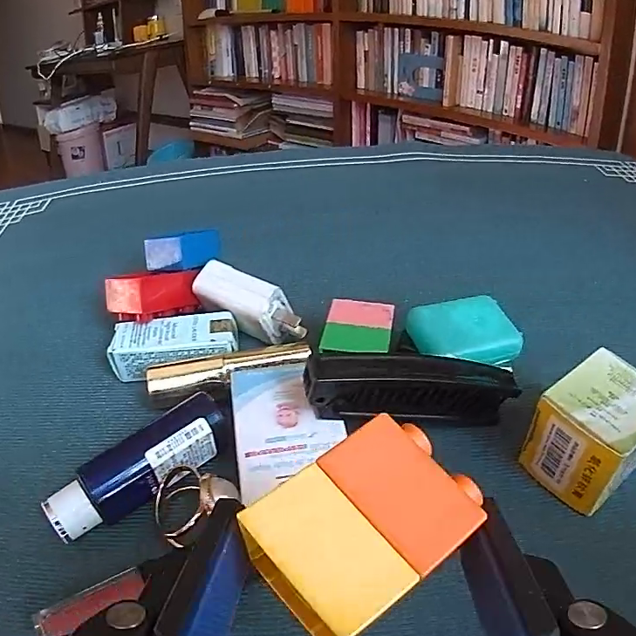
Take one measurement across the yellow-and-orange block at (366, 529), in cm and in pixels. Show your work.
True size ≈ 3.0 cm
Edges: (311, 465), (414, 585)
Apparent size = sqrt((414 - 311)^2 + (585 - 465)^2) = 158 px
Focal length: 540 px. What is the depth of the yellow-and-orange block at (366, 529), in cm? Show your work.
Depth = focal length * true size / apparent size = 540 * 3.0 / 158 = 10.3 cm
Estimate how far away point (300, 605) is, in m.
0.097
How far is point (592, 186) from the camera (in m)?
0.482
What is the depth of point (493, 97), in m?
1.249
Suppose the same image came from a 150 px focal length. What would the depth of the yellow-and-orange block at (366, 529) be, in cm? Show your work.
Depth = focal length * true size / apparent size = 150 * 3.0 / 158 = 2.8 cm
